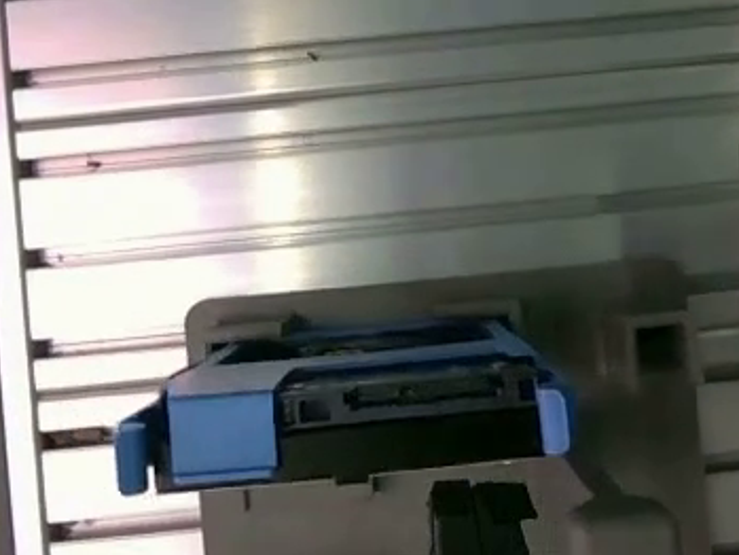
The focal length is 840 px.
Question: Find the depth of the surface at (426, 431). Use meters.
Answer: 0.218

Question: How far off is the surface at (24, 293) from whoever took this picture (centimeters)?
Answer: 38.1

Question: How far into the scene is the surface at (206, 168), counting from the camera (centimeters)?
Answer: 37.4

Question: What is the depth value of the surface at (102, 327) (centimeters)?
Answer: 37.9

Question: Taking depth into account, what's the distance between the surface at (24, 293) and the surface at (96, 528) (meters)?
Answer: 0.108

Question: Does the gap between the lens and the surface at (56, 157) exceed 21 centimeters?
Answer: Yes.

